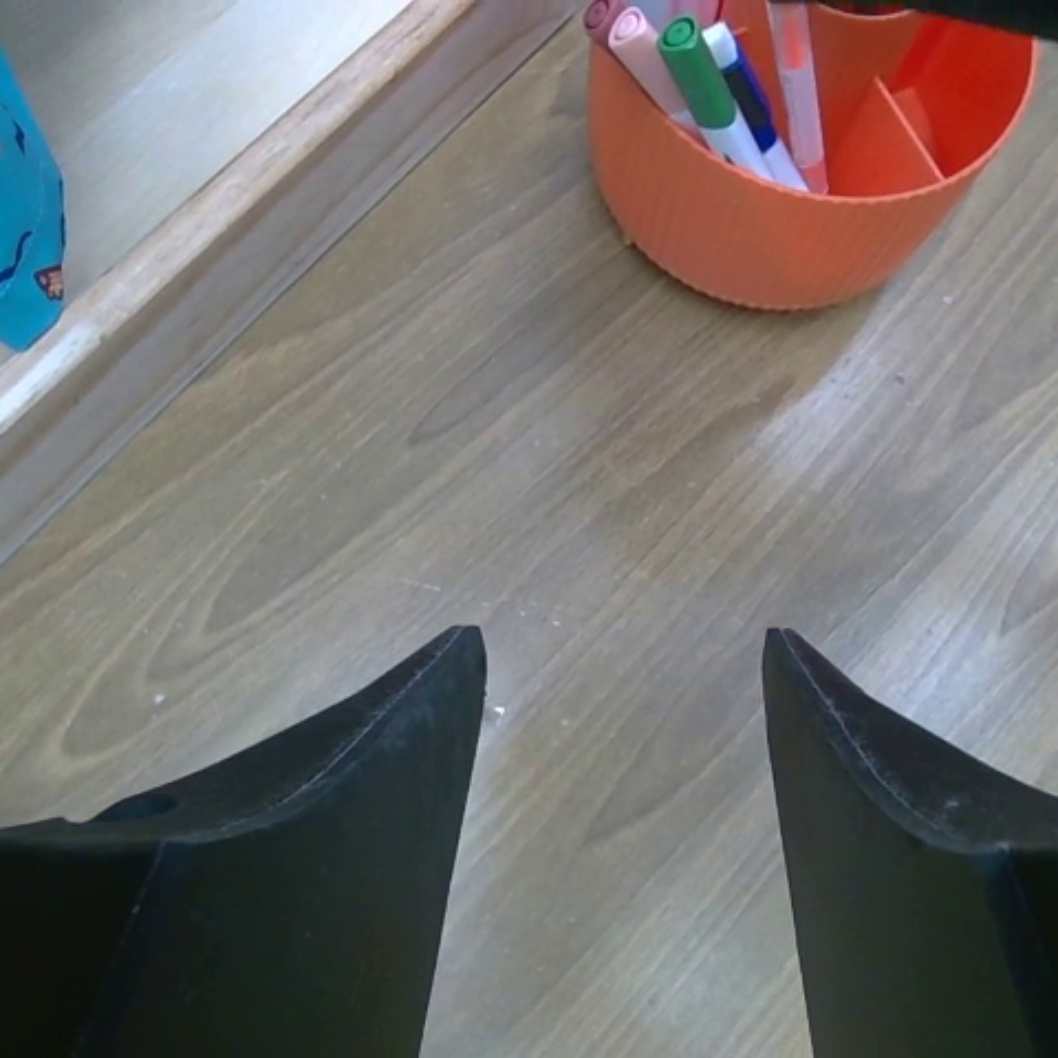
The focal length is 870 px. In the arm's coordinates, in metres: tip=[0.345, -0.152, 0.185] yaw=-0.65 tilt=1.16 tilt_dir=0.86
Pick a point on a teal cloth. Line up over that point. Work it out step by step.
Teal cloth: at (3, 175)
Spot straight below the gripper: (577, 722)
Gap right in the picture ≈ -0.163 m
Gap up in the picture ≈ 0.136 m
Picture right, in the arm's axes = (cos(yaw), sin(yaw)) = (cos(-0.65), sin(-0.65)) = (0.796, -0.605)
Picture up, in the arm's axes = (-sin(yaw), cos(yaw)) = (0.605, 0.796)
Move = gap right × picture right + gap up × picture up = -0.163 × (0.796, -0.605) + 0.136 × (0.605, 0.796) = (-0.047, 0.207) m
Target = tip + move = (0.345, -0.152) + (-0.047, 0.207) = (0.298, 0.055) m
Length of the move = √((-0.047)² + 0.207²) = 0.212 m
Lined up before the move (within 0.02 m)? 0.212 ≥ 0.02, so no
